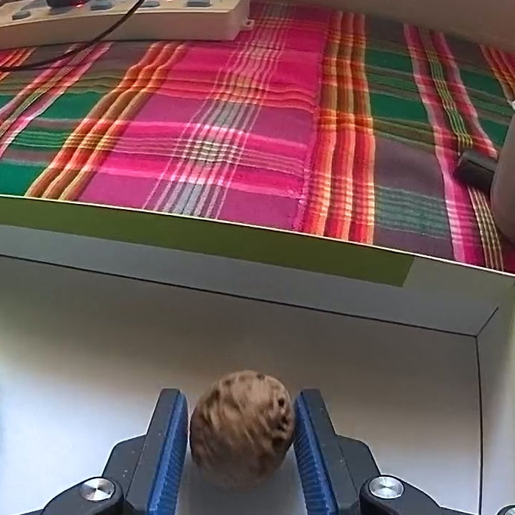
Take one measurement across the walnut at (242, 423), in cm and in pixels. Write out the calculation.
Physical size ≈ 3.0 cm
Opposite edges: (242, 370), (242, 486)
Apparent size = 486 − 370 = 116 px
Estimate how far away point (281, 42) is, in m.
0.303
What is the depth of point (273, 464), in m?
0.108
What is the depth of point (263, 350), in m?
0.146
